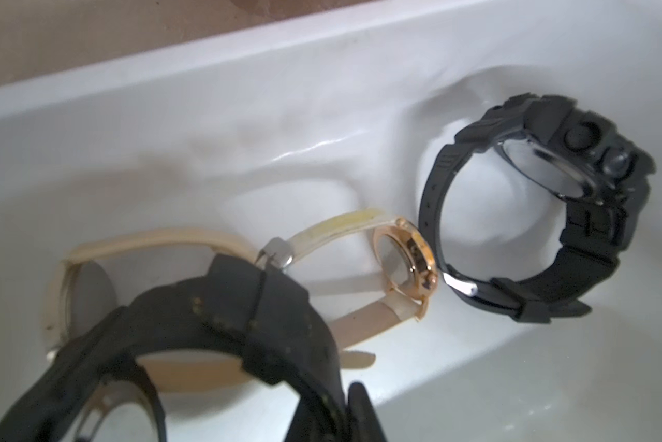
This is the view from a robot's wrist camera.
the black watch at [561, 143] ahead of fingertips along the gripper's pointing direction = 4.4 centimetres
the black watch at [561, 143] left-right relation to gripper = right
the black watch at [561, 143] up/down offset (gripper frame) = up by 5.3 centimetres
